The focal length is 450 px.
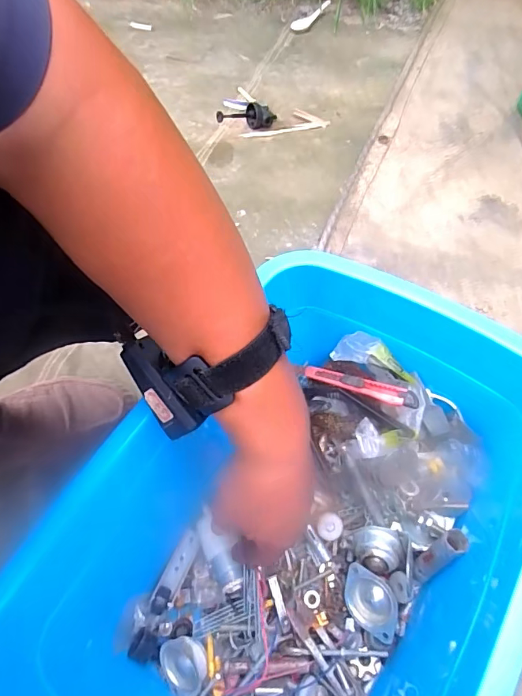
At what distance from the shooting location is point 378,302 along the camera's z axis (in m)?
0.384

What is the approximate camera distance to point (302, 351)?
47.4 centimetres

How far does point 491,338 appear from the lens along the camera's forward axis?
1.085 feet

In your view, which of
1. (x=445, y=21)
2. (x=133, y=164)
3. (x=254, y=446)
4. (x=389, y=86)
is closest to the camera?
(x=133, y=164)

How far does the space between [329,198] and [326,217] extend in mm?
40

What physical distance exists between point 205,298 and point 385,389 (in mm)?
237

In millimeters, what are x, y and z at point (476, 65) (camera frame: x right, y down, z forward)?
(411, -538, 832)

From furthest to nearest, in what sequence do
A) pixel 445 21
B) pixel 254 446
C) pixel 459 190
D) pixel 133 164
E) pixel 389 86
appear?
pixel 445 21 > pixel 389 86 > pixel 459 190 > pixel 254 446 > pixel 133 164

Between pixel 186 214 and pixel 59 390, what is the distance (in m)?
0.414

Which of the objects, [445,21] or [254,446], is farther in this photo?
[445,21]

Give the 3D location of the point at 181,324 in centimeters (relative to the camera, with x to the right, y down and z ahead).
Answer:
(-4.1, -1.3, 23.9)

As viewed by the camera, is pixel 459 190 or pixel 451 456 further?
pixel 459 190

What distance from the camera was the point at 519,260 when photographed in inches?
23.99

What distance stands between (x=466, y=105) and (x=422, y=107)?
0.073m

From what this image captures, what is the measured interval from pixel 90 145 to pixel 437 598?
448 mm

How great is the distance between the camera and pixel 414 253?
639mm

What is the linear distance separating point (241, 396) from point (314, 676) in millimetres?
296

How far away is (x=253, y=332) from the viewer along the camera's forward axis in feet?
0.831

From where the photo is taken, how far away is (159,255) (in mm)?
220

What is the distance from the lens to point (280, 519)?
311 millimetres

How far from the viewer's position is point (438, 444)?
1.391 feet

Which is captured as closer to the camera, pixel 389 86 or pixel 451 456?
pixel 451 456

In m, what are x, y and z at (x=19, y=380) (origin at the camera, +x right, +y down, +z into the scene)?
(-0.306, 0.041, 0.600)
